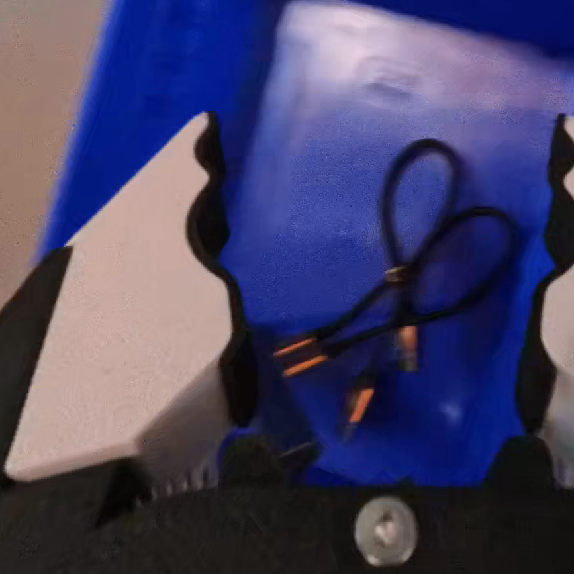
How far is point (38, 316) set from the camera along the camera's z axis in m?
0.086

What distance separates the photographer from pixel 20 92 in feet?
1.224

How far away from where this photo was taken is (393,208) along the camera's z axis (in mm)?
294

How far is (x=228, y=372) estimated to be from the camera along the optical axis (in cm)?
7.8

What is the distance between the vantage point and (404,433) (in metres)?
0.322

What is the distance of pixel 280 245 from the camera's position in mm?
325
